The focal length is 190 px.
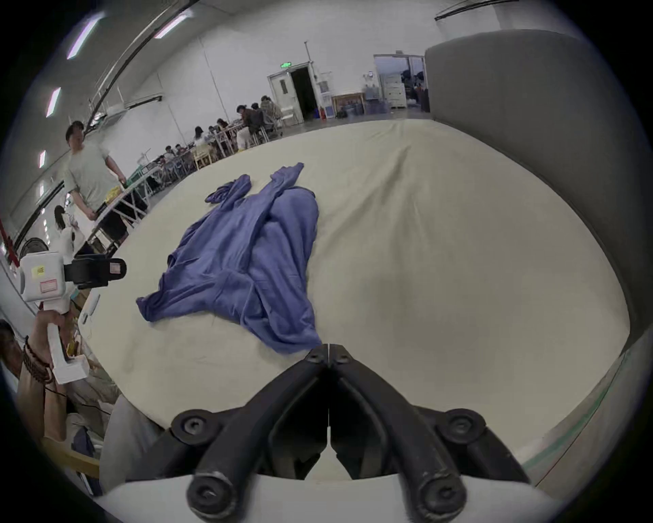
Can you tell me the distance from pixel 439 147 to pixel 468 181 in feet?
0.889

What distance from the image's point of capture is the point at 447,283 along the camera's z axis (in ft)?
0.668

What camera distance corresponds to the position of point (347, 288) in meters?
0.232

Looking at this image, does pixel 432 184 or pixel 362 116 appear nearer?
pixel 432 184

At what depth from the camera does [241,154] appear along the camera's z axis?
111.5 centimetres

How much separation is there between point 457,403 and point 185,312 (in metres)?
0.383

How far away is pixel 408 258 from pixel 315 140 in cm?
86.2

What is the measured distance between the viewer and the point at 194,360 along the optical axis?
20.3 centimetres

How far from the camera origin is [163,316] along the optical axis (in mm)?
263

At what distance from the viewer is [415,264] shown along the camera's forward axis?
0.766 ft

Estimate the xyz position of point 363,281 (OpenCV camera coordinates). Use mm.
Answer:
(46, 24, 234)

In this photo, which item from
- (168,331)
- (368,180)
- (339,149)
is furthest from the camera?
(339,149)

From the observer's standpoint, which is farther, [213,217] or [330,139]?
[330,139]

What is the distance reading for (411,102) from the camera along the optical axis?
5.076 m

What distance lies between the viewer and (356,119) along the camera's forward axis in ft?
14.135

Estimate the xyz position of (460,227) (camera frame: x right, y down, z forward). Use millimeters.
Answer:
(212, -54, 256)

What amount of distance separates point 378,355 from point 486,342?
11.9 cm

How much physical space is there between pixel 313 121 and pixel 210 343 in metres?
6.903

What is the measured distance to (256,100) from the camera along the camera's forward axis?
16.042ft

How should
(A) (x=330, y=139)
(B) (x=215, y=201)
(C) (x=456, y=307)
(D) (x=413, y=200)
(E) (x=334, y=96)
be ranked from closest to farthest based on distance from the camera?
(C) (x=456, y=307) < (D) (x=413, y=200) < (B) (x=215, y=201) < (A) (x=330, y=139) < (E) (x=334, y=96)

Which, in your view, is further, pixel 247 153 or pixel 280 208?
pixel 247 153

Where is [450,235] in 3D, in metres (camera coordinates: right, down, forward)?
(0.185, -0.039, 0.250)

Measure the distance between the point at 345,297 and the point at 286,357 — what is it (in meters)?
0.097
